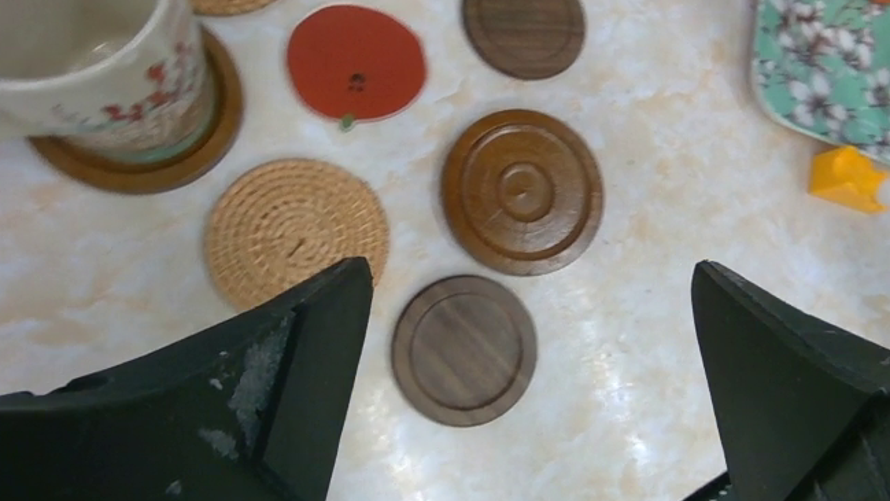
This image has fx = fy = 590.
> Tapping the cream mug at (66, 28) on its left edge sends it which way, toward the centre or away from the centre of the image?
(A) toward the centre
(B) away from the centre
(A) toward the centre
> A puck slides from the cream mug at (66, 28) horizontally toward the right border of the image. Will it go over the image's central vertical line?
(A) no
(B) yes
(B) yes
